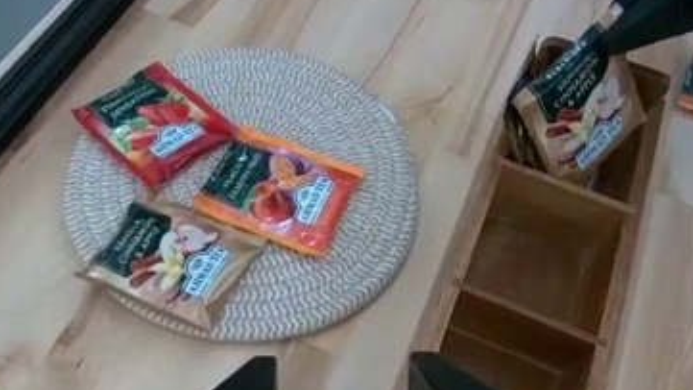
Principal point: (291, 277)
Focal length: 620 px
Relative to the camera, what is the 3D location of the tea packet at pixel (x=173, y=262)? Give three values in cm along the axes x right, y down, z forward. (-5.9, -0.8, 31.5)
